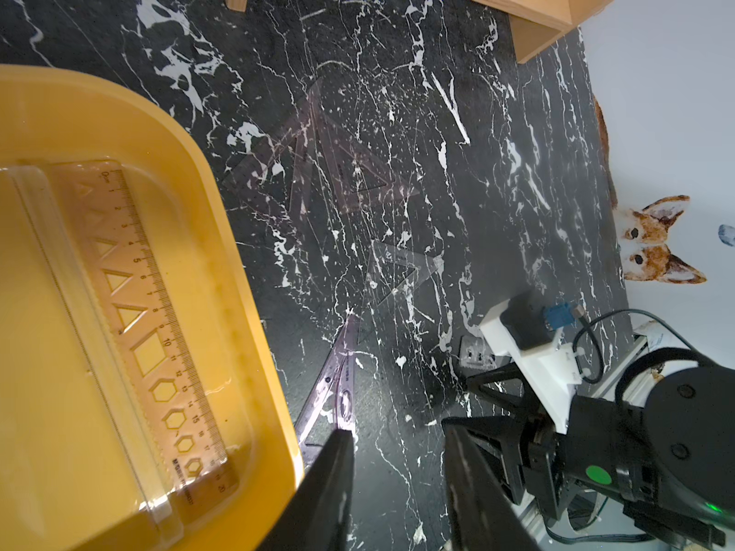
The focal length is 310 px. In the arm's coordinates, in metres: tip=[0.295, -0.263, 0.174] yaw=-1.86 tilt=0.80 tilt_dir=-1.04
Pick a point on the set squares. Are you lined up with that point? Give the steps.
Set squares: pixel (397, 272)
Going straight down, the gripper lands at: (275, 358)
Offset right in the picture ≈ 0.107 m
Offset up in the picture ≈ 0.063 m
Picture right, in the arm's axes = (cos(yaw), sin(yaw)) = (cos(-1.86), sin(-1.86)) = (-0.285, -0.958)
Picture up, in the arm's axes = (-sin(yaw), cos(yaw)) = (0.958, -0.285)
Move = offset right * picture right + offset up * picture up = 0.107 * (-0.285, -0.958) + 0.063 * (0.958, -0.285) = (0.030, -0.120) m
Target = tip + move = (0.295, -0.263) + (0.030, -0.120) = (0.325, -0.383) m
Distance to move = sqrt(0.030^2 + (-0.120)^2) = 0.124 m
Lined up (within 0.02 m)? 0.124 >= 0.02, so no
